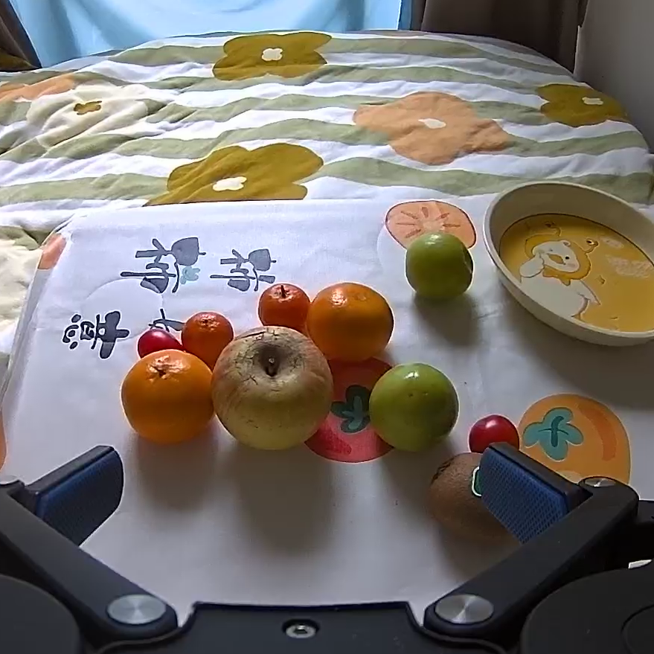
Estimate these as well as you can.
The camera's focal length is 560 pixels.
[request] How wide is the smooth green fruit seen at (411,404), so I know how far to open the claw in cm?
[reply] Roughly 5.3 centimetres
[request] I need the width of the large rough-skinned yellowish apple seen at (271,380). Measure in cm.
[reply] Roughly 6.8 centimetres
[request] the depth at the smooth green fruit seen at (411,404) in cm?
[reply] Roughly 31.4 centimetres
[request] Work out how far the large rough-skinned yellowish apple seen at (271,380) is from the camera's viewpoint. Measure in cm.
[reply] Roughly 30.6 centimetres
